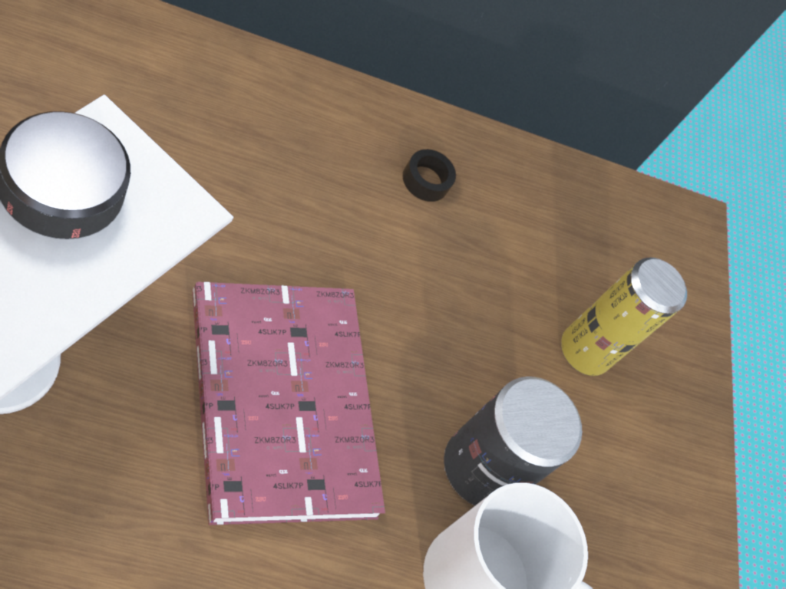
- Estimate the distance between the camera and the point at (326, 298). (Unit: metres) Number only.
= 0.976
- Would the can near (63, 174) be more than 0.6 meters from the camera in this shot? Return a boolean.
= true
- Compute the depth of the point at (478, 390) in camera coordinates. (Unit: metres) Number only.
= 1.006
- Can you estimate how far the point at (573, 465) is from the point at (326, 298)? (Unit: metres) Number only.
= 0.260
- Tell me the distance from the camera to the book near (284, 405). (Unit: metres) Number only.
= 0.914
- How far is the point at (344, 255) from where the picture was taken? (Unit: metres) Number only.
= 1.024
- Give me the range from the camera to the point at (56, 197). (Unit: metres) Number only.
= 0.744
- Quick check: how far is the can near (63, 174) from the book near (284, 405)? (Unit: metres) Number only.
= 0.265
